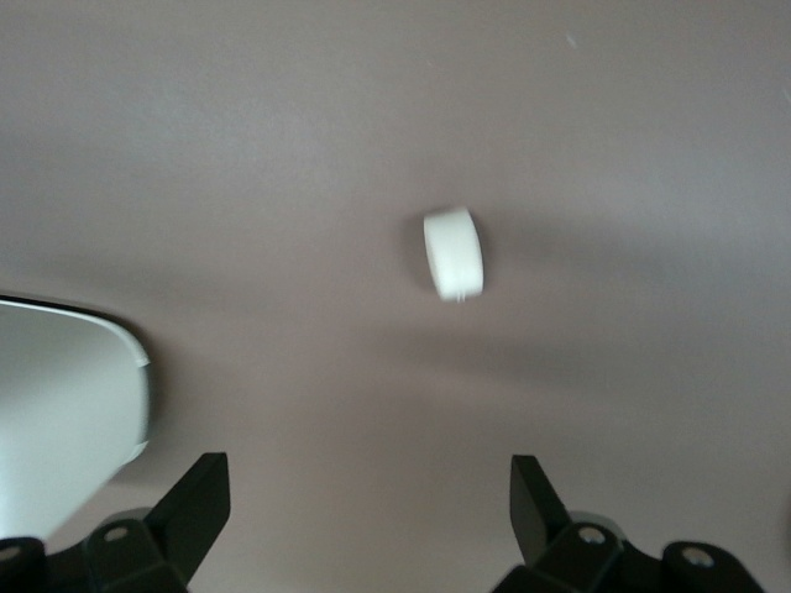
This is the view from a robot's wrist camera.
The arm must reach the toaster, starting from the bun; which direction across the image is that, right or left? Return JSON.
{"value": "left"}
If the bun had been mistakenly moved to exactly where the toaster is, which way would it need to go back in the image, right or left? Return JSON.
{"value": "right"}
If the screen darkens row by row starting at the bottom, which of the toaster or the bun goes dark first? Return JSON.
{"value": "the toaster"}
